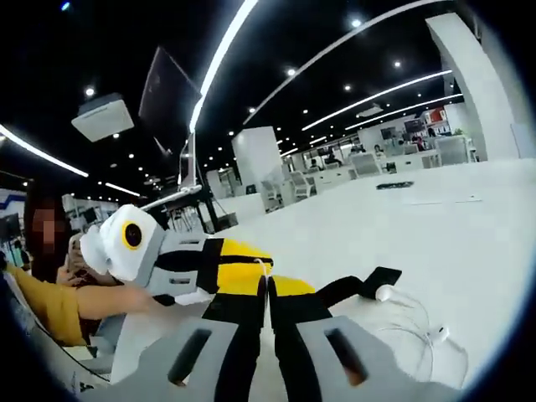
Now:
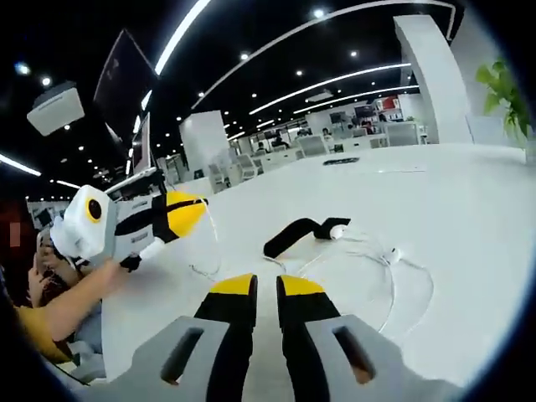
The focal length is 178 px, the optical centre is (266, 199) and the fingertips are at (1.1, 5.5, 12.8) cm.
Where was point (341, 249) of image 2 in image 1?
[385, 319]
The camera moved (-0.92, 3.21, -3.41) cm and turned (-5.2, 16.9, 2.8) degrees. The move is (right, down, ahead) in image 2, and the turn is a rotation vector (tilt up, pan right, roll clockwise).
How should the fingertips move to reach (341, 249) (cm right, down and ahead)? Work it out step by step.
In image 1: (385, 319)
Lens distortion: too large to triangulate
Depth by eye: about 16.7 cm
Right of the camera: about 7.7 cm
Down from the camera: about 5.2 cm
Offset = (right, down, depth) - fingertips = (7.7, 5.2, 16.7) - (1.1, 5.5, 12.8) = (6.6, -0.3, 3.9) cm
Between the fingers? no
